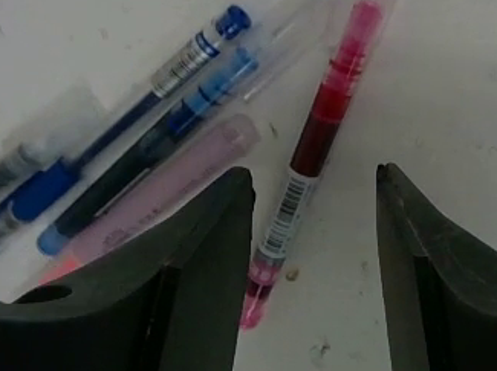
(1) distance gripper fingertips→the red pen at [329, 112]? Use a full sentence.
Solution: The Euclidean distance from the gripper fingertips to the red pen at [329, 112] is 27 millimeters.
